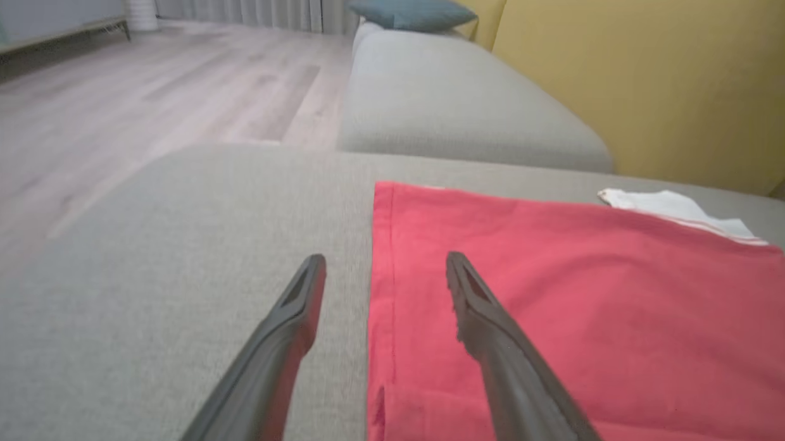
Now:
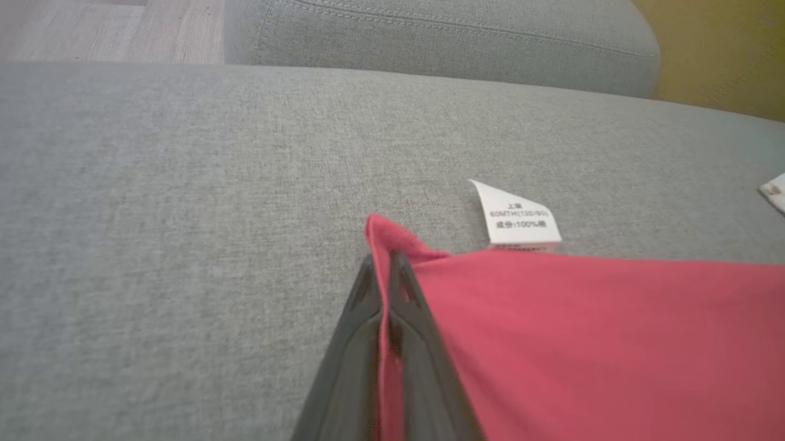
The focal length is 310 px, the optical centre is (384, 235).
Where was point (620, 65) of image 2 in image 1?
[570, 158]
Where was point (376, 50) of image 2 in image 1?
[412, 152]
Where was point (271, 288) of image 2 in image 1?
[359, 191]
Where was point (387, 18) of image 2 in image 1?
[418, 137]
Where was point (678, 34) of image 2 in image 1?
[622, 140]
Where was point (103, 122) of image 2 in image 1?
[309, 157]
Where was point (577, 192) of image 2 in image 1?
[477, 183]
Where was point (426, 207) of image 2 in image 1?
[412, 181]
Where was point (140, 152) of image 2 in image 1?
[322, 164]
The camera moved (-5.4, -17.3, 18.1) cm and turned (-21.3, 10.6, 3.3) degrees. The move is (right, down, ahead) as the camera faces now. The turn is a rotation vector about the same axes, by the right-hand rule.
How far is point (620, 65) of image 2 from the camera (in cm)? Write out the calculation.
In image 1: (570, 158)
Lens distortion: too large to triangulate
Depth ≈ 36.8 cm
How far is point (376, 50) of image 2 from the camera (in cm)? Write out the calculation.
In image 1: (412, 152)
Lens distortion: small
Without the rotation = (412, 152) rotated by (21.3, -10.6, -3.3) degrees = (344, 7)
Shift in y = 7 − 50 = -43 px
Pixels from centre = 7 − 235 = -228 px
Depth = (focal length × move down − pixels from centre × move ahead) / shift = (310 × (-17.3) − (-228) × 18.1) / (-43) = (-5363 − (-4126.8)) / (-43) = -1236.2 / (-43) = 28.7 cm
